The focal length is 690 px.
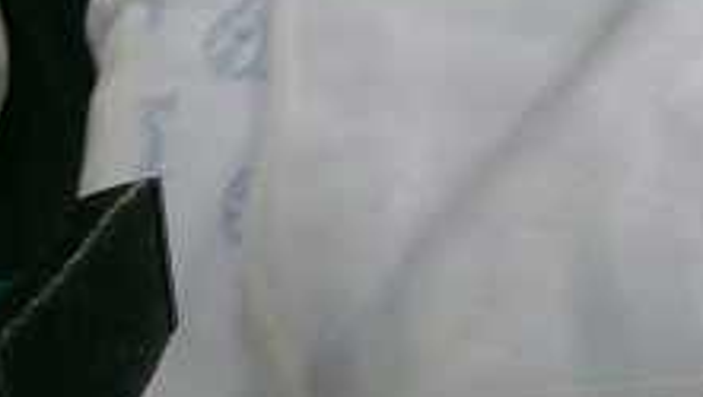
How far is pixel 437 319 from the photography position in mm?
144

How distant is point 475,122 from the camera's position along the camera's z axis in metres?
0.166

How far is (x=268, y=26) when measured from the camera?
191 mm

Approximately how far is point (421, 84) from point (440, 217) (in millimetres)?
38

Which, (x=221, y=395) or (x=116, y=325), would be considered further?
(x=221, y=395)

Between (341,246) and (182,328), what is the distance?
3.9 centimetres

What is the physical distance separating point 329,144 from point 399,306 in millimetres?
45

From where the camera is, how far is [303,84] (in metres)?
0.180

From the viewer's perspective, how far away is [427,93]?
17.2 cm

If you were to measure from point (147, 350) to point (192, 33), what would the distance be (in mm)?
124

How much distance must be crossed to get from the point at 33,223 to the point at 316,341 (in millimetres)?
234

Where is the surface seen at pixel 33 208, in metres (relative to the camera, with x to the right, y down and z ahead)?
(-0.152, 0.004, 0.338)

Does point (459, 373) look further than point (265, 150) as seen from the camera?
No

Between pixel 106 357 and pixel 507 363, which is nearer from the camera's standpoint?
pixel 106 357

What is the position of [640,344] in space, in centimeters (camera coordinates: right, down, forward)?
(5.8, 2.9, 13.7)

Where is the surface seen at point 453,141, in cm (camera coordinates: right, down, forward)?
(2.4, -1.4, 16.4)

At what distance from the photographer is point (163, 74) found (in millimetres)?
190

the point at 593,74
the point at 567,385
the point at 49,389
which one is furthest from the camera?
the point at 593,74

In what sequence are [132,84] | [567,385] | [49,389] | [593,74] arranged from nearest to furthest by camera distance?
[49,389] → [567,385] → [593,74] → [132,84]

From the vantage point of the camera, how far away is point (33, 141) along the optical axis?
36.4 centimetres

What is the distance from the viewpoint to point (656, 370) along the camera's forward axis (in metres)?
0.134

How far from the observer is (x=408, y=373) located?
14.0 cm
